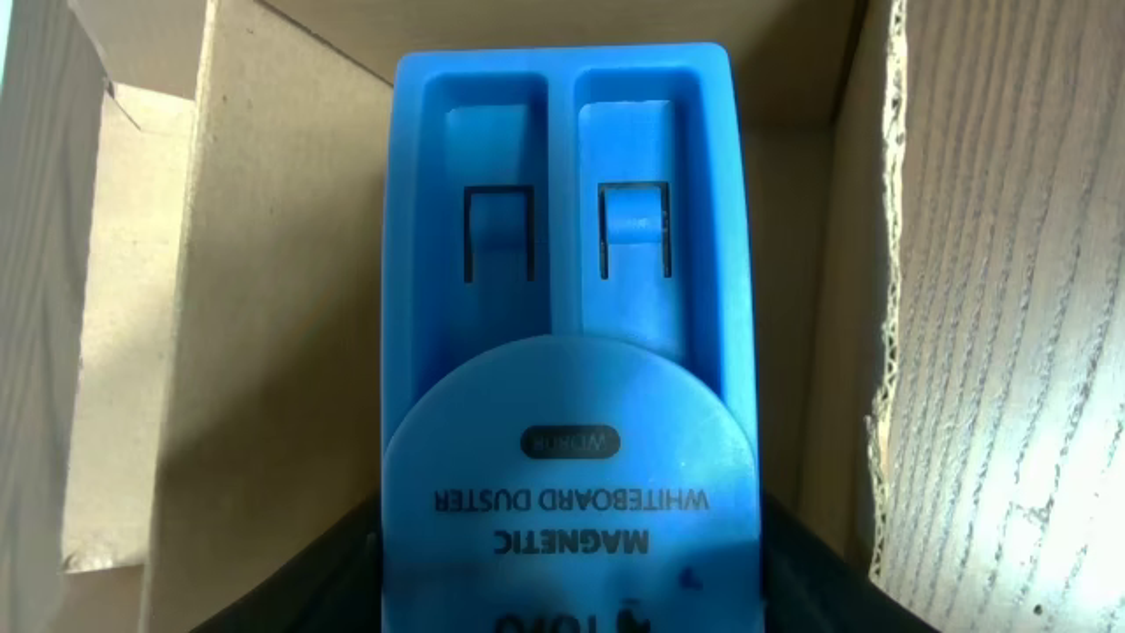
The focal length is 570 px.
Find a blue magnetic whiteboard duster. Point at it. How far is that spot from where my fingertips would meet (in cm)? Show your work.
Where the fingertips would meet: at (560, 518), depth ≈ 9.5 cm
Blue magnetic whiteboard duster: at (572, 510), depth ≈ 7.4 cm
Ahead = object depth − fingertip depth = 7.4 − 9.5 = -2.1 cm
Right of the fingertips ≈ 0.2 cm
Down from the fingertips ≈ -0.8 cm
Distance = √(ahead² + right² + down²) = √((-2.1)² + 0.2² + (-0.8)²) = 2.3 cm
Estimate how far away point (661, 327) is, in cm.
8.4
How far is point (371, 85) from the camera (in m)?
0.155
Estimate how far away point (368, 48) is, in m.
0.144
